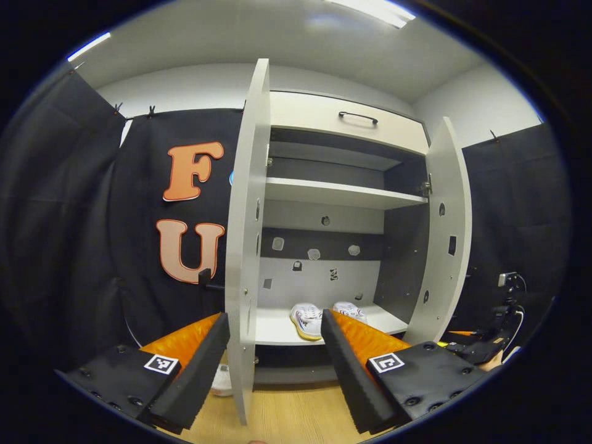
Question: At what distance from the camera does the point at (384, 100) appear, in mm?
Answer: ~1277 mm

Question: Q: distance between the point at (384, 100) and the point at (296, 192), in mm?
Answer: ~1523 mm

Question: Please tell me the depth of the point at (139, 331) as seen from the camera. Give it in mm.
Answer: ~576 mm

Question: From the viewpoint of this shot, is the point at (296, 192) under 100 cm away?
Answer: yes

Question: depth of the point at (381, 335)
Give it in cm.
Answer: ~9.6 cm

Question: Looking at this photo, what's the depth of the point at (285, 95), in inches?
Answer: ~18.5 in

